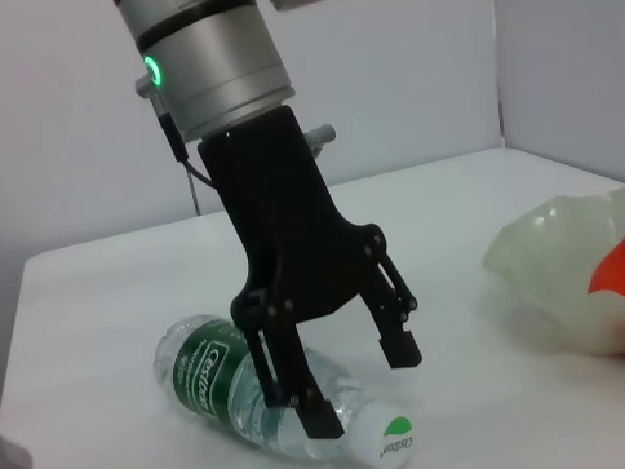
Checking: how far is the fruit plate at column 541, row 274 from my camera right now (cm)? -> about 53.9 centimetres
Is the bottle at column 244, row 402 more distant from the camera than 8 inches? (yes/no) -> yes
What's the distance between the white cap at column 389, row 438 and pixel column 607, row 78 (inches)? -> about 21.8 inches
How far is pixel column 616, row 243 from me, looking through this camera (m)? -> about 0.568 metres
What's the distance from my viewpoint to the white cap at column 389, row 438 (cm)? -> about 37.8 centimetres
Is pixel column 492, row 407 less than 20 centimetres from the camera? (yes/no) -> no
